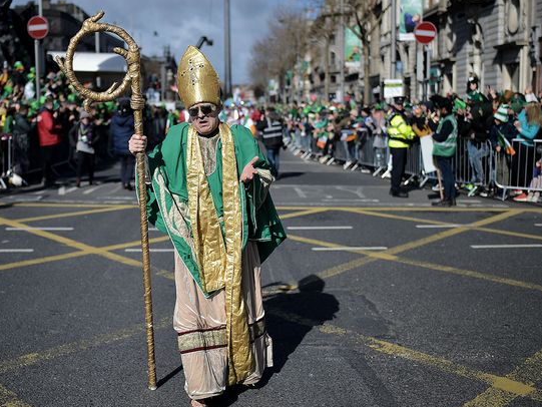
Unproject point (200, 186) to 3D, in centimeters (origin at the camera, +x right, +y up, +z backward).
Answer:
(-39, 9, -436)

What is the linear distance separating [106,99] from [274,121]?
1358 centimetres

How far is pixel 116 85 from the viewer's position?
14.6 feet

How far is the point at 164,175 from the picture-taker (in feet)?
14.4

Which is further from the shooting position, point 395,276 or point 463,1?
point 463,1

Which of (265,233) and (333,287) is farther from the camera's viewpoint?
(333,287)

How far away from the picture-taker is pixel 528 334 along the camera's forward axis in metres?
5.65

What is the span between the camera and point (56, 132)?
16.3m

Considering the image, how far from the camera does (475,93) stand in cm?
1450

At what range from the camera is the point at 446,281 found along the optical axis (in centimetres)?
736

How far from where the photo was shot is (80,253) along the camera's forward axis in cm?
861

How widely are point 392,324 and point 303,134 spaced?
2563cm

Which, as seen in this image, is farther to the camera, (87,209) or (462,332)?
(87,209)

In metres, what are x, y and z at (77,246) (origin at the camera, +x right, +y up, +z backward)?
(-2.27, -0.50, -9.07)

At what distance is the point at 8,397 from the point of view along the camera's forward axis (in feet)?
14.0

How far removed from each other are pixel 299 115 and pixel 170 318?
94.9 ft

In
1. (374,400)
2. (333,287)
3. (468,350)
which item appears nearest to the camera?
(374,400)

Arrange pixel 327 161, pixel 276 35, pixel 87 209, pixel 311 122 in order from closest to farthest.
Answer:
pixel 87 209 < pixel 327 161 < pixel 311 122 < pixel 276 35

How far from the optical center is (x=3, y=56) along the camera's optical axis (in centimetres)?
2857

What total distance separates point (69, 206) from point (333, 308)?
7614 mm

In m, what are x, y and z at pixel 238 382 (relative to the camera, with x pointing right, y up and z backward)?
(-0.18, -1.00, -4.39)

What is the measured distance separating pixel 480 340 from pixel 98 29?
10.8 ft

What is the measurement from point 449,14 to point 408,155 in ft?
88.7
